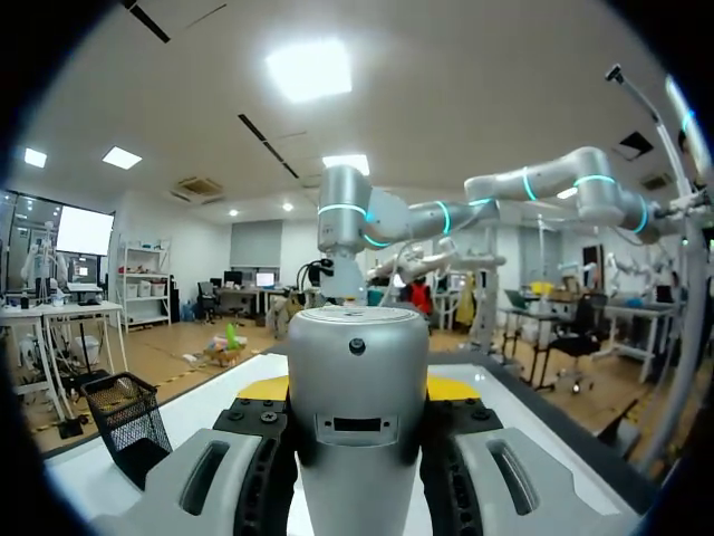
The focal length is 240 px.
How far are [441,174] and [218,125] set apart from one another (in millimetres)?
3150

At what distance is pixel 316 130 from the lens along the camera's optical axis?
7.385 ft

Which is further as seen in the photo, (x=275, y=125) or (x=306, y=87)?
(x=275, y=125)

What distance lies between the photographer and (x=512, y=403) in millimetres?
315

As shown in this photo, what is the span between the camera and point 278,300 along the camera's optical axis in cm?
352.0

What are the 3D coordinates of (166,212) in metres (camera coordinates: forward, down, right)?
(3.534, -1.327, -4.076)

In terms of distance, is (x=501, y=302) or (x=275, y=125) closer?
(x=275, y=125)

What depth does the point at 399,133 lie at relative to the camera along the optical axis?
7.629ft

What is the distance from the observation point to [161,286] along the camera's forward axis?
133.63 inches

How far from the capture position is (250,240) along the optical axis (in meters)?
5.06

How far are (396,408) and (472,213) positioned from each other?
2.220 ft

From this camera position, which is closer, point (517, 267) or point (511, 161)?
point (511, 161)

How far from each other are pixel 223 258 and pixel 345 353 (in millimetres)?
6127

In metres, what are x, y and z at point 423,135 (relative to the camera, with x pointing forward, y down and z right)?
(2.318, -1.623, 0.701)

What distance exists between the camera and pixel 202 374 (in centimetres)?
183.2

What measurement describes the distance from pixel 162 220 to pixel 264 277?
2697 millimetres

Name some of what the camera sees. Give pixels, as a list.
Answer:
- probe (357, 448)

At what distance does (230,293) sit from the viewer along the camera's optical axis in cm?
478.2
